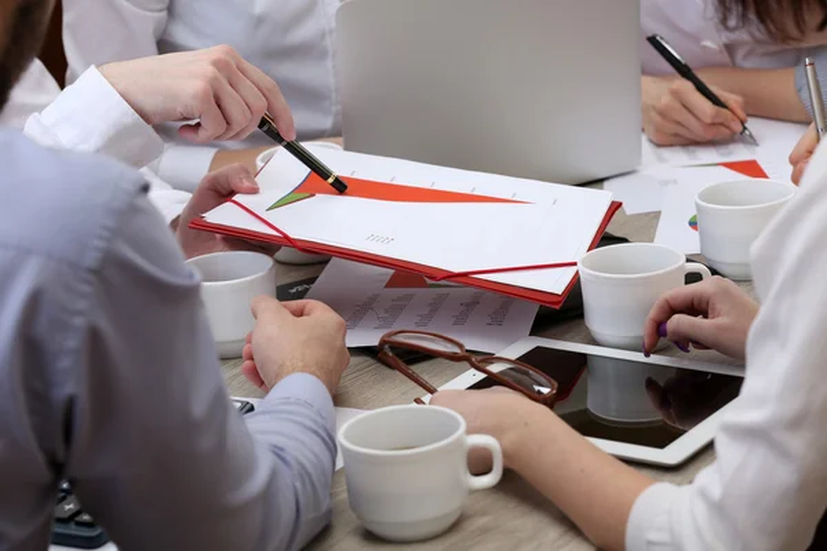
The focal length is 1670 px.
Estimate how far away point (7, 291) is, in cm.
87.7
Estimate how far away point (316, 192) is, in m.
1.432
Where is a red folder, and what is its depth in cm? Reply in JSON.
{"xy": [410, 267], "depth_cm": 128.6}
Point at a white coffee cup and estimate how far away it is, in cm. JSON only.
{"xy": [411, 470], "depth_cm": 101.9}
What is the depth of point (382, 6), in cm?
148.7
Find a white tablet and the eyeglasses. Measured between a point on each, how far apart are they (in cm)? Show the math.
White tablet: at (627, 396), depth ≈ 116.4 cm
Eyeglasses: at (461, 354), depth ≈ 123.8 cm
Difference in the image plane ≈ 11.7 cm
Depth difference = 123.8 − 116.4 = 7.4 cm
Total distance = √(difference in the image plane² + depth difference²) = √(11.7² + 7.4²) = 13.8 cm
